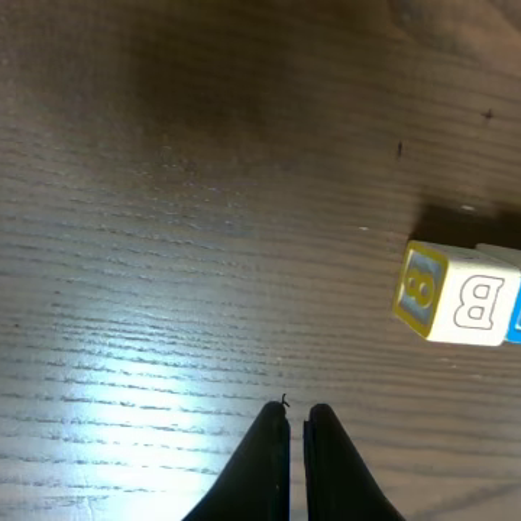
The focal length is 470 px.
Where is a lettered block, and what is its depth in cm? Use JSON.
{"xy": [459, 287], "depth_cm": 15.7}
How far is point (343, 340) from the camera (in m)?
0.186
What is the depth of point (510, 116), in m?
0.181
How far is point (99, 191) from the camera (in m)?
0.149
